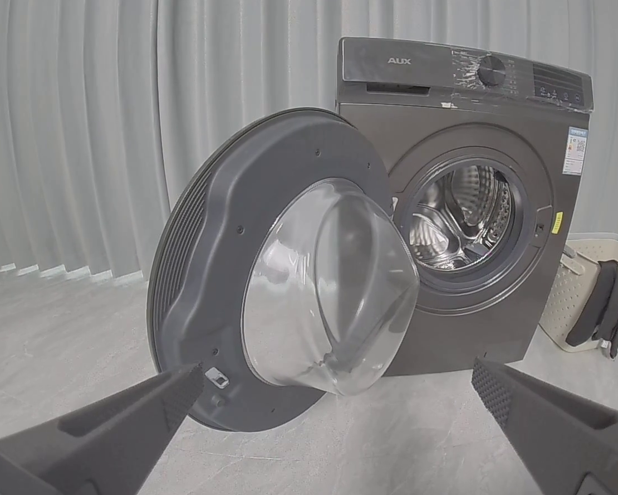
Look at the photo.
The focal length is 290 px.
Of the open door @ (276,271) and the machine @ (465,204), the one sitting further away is the machine.
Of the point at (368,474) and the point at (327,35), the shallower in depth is the point at (368,474).
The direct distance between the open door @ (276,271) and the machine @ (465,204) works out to 29.8 inches.
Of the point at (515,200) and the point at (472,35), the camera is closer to the point at (515,200).
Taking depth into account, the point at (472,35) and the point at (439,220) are 28.0 inches apart.
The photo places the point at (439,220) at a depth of 34.2 inches.
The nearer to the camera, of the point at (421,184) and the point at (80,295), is the point at (421,184).
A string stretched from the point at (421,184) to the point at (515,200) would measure 9.6 inches.
